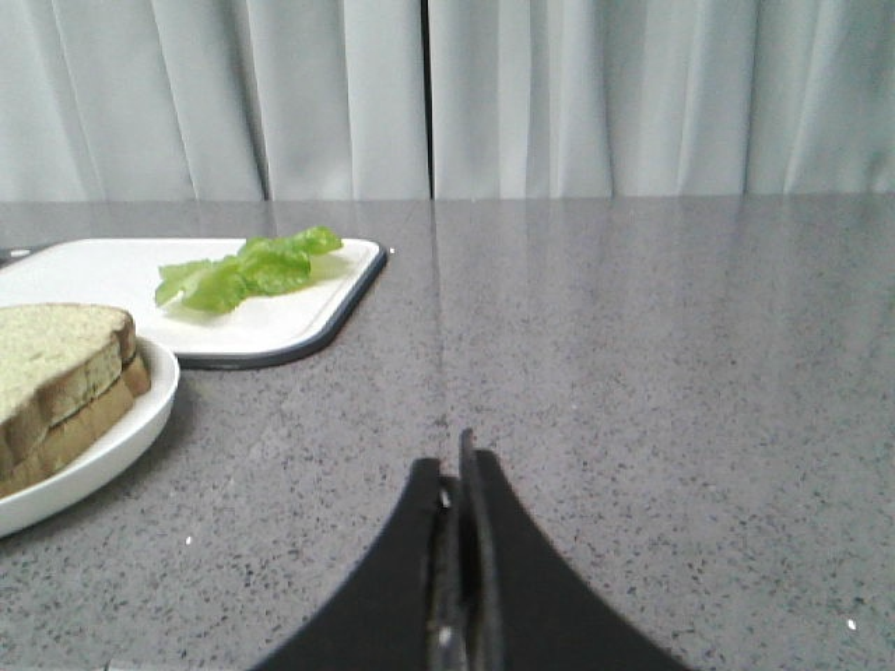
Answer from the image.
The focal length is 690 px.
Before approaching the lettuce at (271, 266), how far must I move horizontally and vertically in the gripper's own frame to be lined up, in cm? left: 12.9 cm, then down: 6.7 cm
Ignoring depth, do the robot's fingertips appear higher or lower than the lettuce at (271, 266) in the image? lower
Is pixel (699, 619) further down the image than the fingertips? yes
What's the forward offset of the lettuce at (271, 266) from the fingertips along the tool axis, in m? 0.379 m
